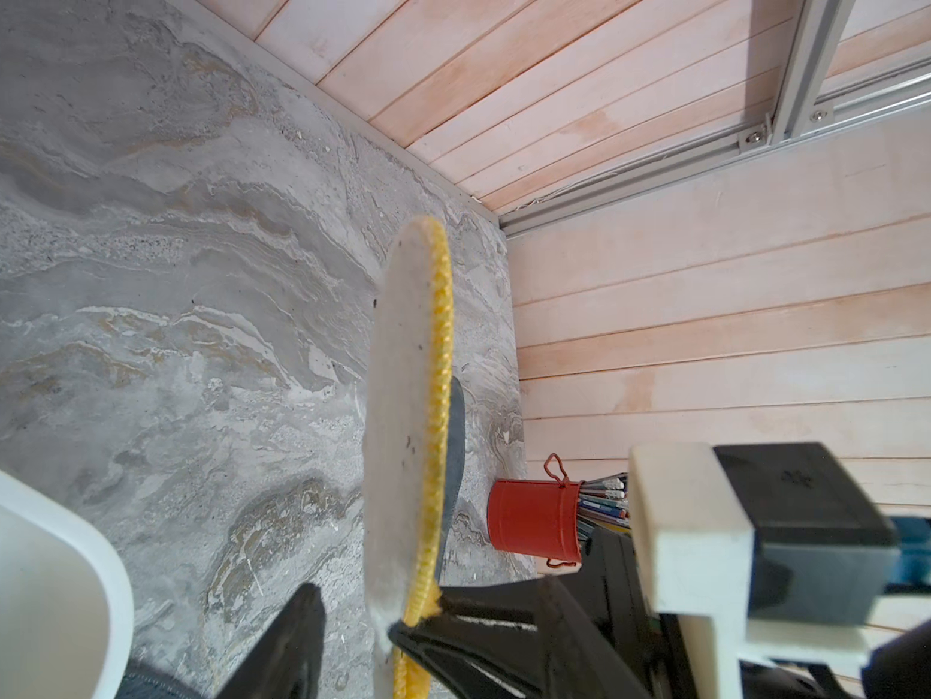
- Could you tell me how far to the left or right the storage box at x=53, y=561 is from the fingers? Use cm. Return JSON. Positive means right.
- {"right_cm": -14.2}
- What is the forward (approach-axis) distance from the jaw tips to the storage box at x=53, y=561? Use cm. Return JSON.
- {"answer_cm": 4.2}
